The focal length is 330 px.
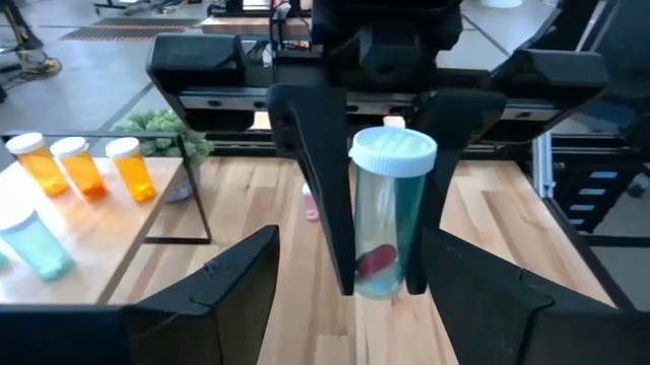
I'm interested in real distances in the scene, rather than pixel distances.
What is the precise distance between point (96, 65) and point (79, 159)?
12.334ft

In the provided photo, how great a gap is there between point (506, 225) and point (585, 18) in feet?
1.039

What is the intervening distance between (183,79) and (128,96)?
3122 mm

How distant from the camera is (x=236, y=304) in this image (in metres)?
0.065

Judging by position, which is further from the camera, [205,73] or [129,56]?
[129,56]

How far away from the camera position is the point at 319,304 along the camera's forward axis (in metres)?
0.400

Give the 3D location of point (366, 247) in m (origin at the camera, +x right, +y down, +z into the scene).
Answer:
(0.013, 0.022, 0.115)

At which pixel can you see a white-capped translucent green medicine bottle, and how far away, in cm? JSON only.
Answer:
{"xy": [388, 217], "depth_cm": 10.7}

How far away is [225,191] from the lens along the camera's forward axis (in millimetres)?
565

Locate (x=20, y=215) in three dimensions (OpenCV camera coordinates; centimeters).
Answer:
(-21.3, 2.1, 22.6)

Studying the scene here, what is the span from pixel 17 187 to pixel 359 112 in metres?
0.400

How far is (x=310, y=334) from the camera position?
0.372 meters

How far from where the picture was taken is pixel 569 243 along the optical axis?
0.467 m

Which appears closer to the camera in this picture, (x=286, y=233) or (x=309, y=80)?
(x=309, y=80)

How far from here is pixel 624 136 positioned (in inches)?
24.74

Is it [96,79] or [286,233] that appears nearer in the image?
[286,233]

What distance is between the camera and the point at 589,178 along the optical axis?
627mm

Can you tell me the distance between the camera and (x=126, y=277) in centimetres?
43.2
